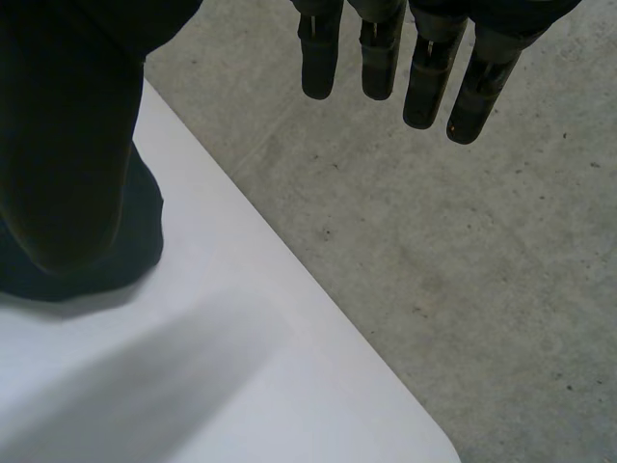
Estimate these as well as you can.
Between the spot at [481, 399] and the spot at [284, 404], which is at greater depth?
The spot at [481, 399]
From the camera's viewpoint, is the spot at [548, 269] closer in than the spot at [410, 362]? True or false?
True
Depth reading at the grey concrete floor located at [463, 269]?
616 mm
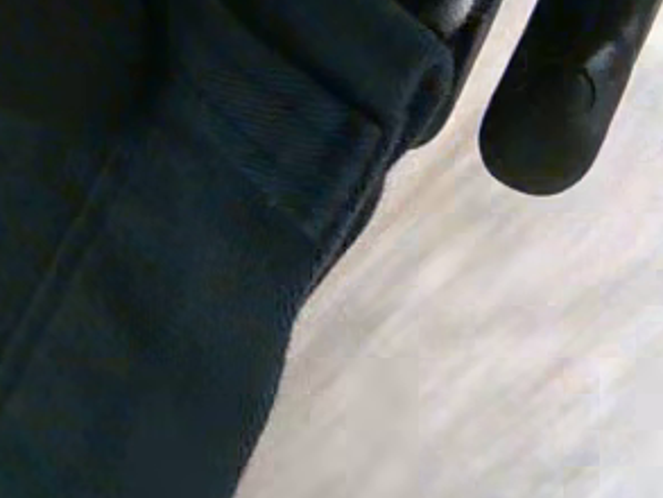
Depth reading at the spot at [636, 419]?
562 mm
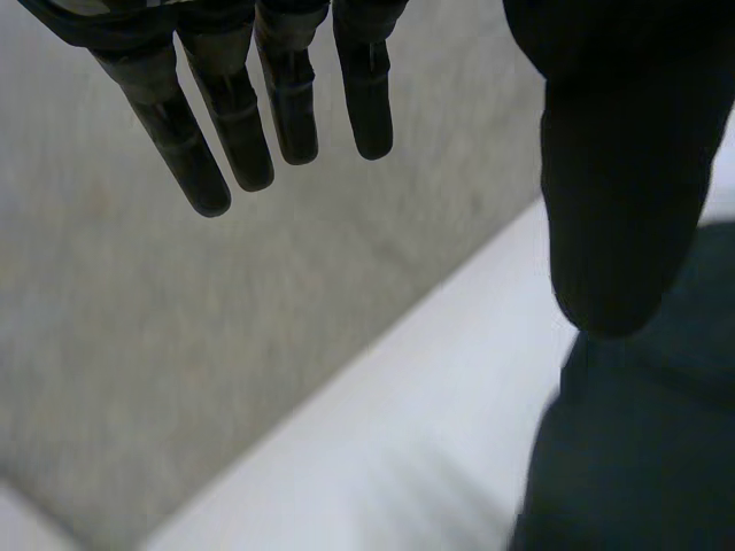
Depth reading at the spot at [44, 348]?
584 mm
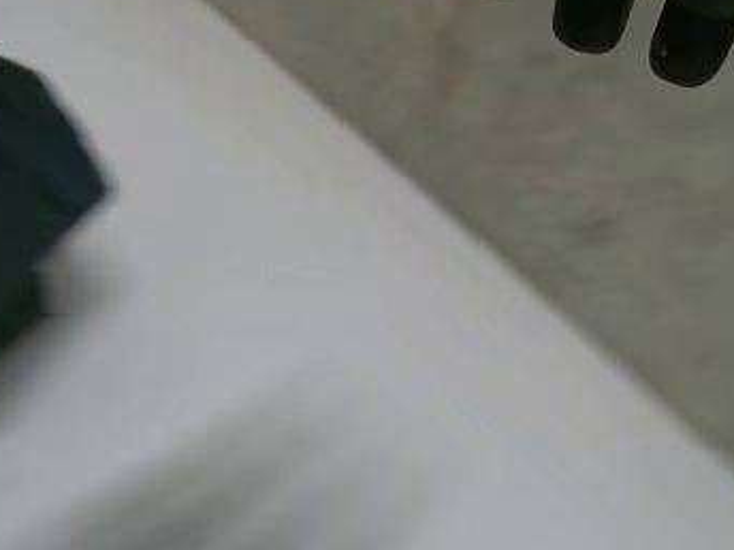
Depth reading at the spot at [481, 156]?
702 mm
